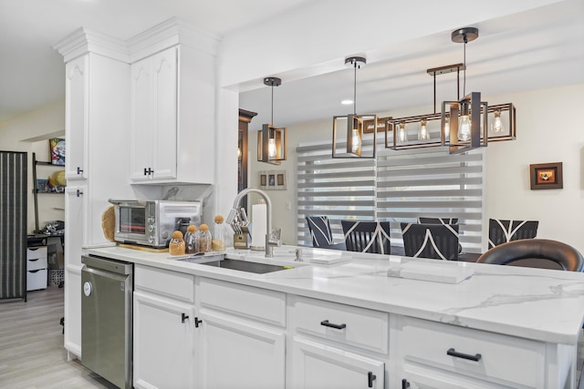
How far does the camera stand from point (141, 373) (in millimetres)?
2375

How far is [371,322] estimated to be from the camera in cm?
141

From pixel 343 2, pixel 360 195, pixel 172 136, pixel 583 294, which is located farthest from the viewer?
pixel 360 195

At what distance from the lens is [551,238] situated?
4.24 metres

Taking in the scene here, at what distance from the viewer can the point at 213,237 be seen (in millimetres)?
3047

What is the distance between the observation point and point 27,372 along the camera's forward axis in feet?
9.50

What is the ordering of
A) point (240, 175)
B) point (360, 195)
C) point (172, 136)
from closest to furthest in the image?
point (172, 136), point (240, 175), point (360, 195)

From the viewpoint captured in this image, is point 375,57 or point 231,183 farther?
point 231,183

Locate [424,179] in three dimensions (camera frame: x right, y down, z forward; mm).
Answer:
(1678, -185, 5160)

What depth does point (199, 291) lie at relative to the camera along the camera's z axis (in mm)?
2066

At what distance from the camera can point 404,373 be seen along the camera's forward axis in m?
1.34

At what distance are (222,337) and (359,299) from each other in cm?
82

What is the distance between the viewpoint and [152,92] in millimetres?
2977

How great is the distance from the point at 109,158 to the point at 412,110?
3.66 metres

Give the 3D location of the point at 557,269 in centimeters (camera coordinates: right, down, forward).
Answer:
(140, 39, 214)

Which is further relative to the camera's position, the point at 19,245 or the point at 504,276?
the point at 19,245

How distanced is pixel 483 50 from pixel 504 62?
408 mm

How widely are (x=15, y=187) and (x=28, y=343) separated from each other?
2488 mm

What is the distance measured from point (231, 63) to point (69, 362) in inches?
99.8

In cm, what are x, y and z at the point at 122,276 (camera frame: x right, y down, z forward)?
(-103, 50, 249)

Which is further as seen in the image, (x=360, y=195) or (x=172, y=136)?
(x=360, y=195)

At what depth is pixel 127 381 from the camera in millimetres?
2426

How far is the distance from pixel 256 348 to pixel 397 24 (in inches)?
67.9
